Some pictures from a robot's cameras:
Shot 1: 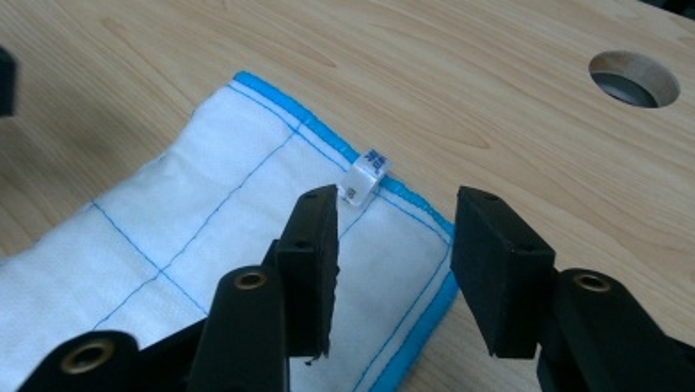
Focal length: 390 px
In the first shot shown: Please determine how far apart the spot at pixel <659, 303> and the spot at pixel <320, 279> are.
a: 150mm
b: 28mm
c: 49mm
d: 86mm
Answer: a: 150mm
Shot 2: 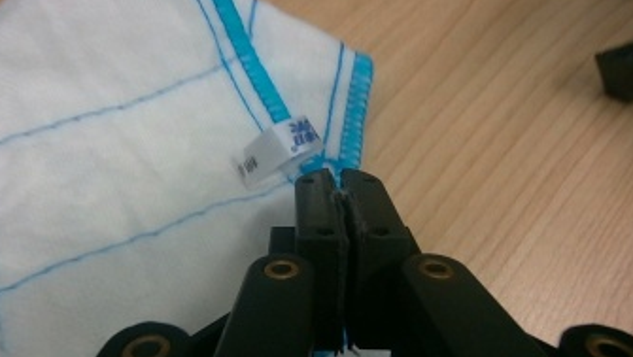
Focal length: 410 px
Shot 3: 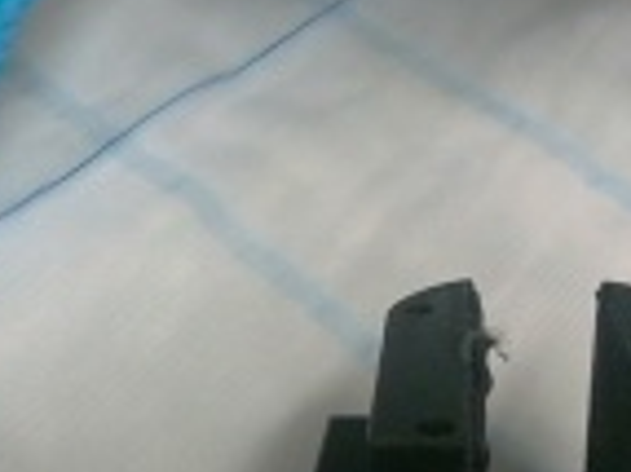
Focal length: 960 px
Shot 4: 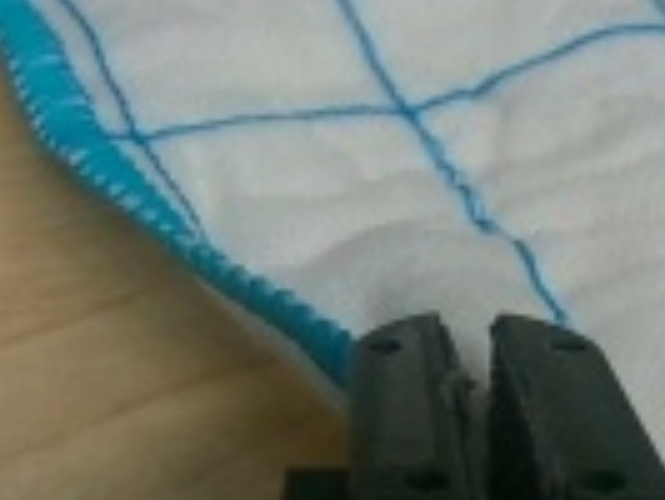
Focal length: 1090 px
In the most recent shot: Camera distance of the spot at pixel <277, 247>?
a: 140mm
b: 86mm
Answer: a: 140mm
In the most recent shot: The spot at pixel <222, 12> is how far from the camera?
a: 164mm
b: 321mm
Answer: a: 164mm
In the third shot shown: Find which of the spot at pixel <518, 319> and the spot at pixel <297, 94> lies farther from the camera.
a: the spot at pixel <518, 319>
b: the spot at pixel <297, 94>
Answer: b: the spot at pixel <297, 94>
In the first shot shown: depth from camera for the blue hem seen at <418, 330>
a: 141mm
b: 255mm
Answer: a: 141mm
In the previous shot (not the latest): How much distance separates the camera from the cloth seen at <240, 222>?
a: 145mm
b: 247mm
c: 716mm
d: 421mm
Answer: a: 145mm
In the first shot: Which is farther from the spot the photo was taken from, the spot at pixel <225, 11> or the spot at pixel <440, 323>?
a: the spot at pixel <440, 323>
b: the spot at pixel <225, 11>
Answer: b: the spot at pixel <225, 11>
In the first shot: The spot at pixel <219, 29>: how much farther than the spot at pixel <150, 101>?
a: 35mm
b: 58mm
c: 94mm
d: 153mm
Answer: a: 35mm
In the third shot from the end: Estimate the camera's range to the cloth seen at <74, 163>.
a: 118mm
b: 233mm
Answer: a: 118mm
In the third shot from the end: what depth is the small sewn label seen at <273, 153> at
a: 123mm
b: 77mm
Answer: a: 123mm
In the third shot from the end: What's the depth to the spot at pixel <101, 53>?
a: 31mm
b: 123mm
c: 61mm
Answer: b: 123mm
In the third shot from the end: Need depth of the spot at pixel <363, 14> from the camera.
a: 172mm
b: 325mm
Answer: a: 172mm
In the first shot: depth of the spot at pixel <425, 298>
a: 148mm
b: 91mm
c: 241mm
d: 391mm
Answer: a: 148mm
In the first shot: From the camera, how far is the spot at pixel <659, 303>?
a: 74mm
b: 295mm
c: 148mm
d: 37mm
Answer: c: 148mm
